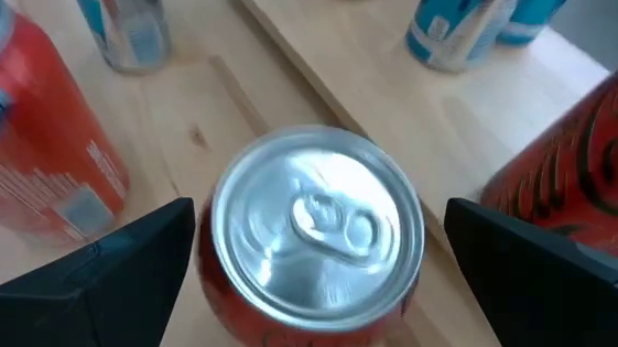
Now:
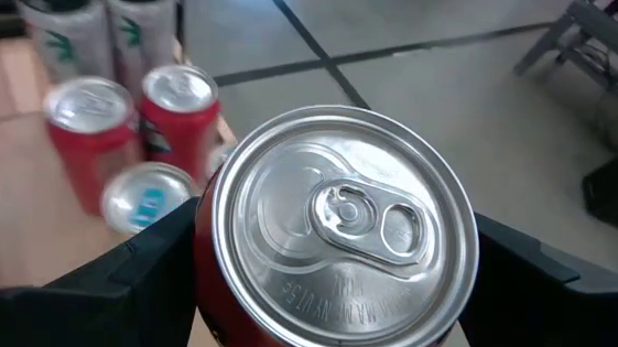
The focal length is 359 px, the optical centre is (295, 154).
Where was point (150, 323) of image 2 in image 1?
on the gripper
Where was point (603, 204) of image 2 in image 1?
out of view
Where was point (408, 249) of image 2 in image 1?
moved
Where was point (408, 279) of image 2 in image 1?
moved
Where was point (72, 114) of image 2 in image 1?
out of view
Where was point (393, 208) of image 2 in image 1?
moved
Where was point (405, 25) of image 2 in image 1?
out of view
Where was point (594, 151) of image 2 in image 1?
out of view
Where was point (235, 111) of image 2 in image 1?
hidden
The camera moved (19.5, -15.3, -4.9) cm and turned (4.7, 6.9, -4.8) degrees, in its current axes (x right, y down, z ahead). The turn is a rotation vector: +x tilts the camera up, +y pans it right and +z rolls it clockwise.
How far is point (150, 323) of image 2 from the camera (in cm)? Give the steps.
In image 1: it moves with the camera, so can't triangulate
Depth ~ 6.7 cm
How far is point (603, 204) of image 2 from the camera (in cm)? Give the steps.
In image 1: out of view, so can't triangulate
Depth ~ 172.7 cm
